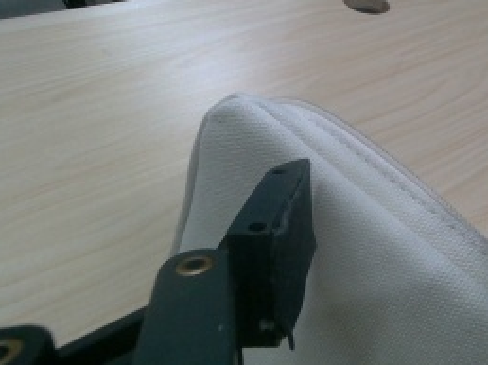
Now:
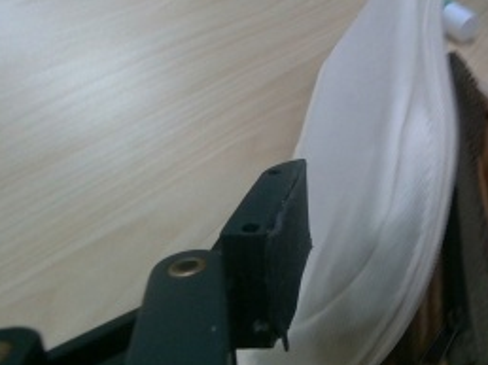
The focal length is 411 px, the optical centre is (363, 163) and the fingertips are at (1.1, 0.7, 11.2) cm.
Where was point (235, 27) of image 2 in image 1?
[385, 121]
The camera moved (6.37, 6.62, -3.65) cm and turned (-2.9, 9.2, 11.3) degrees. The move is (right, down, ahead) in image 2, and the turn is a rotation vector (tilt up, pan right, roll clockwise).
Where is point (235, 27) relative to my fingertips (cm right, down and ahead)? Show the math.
Same point in image 1: (385, 121)
Lens distortion: small
Without the rotation = (385, 121) rotated by (2.9, -9.2, -11.3) degrees = (308, 103)
Shift in y = 103 - 27 = 76 px
Pixels from centre = 103 - 163 = -60 px
Depth = (focal length * move down - pixels from centre * move ahead) / shift = (411 * 6.62 - (-60) * (-3.65)) / 76 = (2720.82 - 219) / 76 = 2501.82 / 76 = 32.9 cm
Right of the camera = (x - centre x) * depth / focal length = (235 - 363) * 32.9 / 411 = -10.2 cm
Down from the camera = (y - centre y) * depth / focal length = (27 - 163) * 32.9 / 411 = -10.9 cm
From the fingertips = (right, down, depth) - fingertips = (-10.2, -10.9, 32.9) - (1.1, 0.7, 11.2) = (-11.3, -11.6, 21.7) cm
Between the fingers? no
